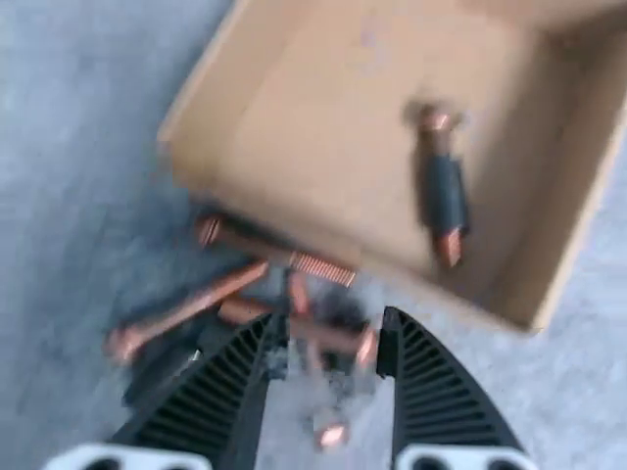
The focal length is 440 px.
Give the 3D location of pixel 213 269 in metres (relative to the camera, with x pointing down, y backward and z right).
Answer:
(0.016, -0.203, -0.051)

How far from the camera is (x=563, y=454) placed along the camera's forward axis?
0.19 m

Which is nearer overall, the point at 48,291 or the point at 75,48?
the point at 48,291

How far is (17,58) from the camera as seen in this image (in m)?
0.22

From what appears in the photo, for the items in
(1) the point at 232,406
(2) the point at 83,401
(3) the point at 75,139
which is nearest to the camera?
(1) the point at 232,406

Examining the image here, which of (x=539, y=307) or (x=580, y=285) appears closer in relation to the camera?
(x=539, y=307)

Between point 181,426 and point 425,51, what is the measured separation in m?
0.20

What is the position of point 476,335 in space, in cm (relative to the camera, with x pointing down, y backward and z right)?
(4.4, -19.7, 6.7)

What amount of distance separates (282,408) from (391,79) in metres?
0.16

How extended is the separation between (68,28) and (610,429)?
32.1 cm

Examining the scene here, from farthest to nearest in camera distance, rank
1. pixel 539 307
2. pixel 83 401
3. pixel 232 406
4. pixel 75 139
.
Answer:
pixel 75 139 → pixel 83 401 → pixel 539 307 → pixel 232 406

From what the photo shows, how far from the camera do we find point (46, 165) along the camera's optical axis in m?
0.21

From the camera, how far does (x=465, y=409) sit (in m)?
0.09

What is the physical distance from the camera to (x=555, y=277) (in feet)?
0.49

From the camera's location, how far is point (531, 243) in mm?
184

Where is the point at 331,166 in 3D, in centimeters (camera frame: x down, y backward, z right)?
(-3.3, -21.0, 0.3)

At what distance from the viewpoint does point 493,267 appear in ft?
0.66

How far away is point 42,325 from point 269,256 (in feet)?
0.35

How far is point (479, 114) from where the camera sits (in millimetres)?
215

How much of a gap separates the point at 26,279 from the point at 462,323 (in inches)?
7.80

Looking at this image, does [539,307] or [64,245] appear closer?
[539,307]

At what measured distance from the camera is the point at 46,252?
20.4cm

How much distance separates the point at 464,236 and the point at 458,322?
0.04 m
